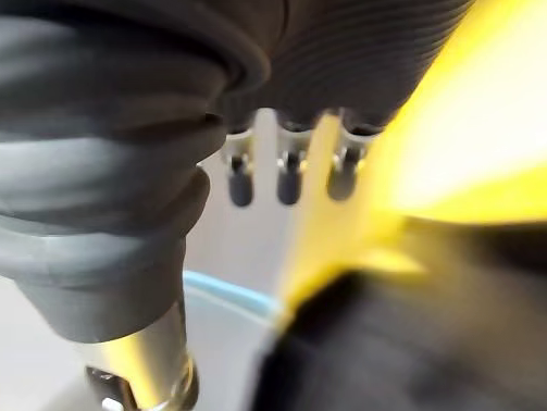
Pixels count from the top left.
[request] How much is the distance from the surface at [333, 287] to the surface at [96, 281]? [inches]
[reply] Looks like 7.9 in.
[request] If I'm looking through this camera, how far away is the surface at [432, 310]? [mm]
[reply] Close to 188 mm.
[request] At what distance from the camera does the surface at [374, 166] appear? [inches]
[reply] About 16.3 in from the camera.
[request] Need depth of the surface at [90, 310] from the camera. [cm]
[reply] The camera is 7.0 cm from the surface at [90, 310].
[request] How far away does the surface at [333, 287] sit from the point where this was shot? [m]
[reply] Depth: 0.241 m.
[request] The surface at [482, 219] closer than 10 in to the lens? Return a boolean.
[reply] true
